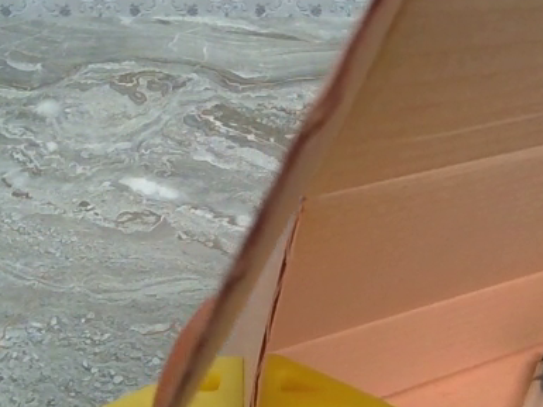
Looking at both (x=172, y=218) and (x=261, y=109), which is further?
(x=261, y=109)

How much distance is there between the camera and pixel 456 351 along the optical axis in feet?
0.561

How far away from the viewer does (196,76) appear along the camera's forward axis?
0.385m

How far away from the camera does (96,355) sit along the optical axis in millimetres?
201

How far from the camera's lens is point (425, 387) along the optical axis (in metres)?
0.177

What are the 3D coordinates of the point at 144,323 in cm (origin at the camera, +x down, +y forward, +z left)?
(4.6, 21.4, 4.9)

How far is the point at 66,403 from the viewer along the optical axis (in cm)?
18.5

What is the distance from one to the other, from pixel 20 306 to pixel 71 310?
2.1cm

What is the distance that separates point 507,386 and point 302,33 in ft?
1.138

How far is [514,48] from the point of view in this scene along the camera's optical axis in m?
0.058

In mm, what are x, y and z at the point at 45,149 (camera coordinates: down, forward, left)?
(-30, 303, 127)

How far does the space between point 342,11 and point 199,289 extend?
0.370 meters

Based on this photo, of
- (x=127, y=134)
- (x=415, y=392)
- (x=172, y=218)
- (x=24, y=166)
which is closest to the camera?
(x=415, y=392)

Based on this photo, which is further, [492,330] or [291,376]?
[492,330]

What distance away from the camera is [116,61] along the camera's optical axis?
1.310ft

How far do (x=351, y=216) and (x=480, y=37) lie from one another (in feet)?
0.116

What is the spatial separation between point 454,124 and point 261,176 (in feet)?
0.751

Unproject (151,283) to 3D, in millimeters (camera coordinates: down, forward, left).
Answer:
(33, 230, 50)

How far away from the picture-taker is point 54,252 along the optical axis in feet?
0.789

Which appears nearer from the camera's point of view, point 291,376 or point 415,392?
point 291,376

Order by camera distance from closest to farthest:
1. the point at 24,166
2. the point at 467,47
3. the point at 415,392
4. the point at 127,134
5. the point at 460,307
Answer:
the point at 467,47 < the point at 460,307 < the point at 415,392 < the point at 24,166 < the point at 127,134

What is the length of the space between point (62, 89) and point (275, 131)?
0.488ft

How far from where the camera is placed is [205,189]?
0.283 metres
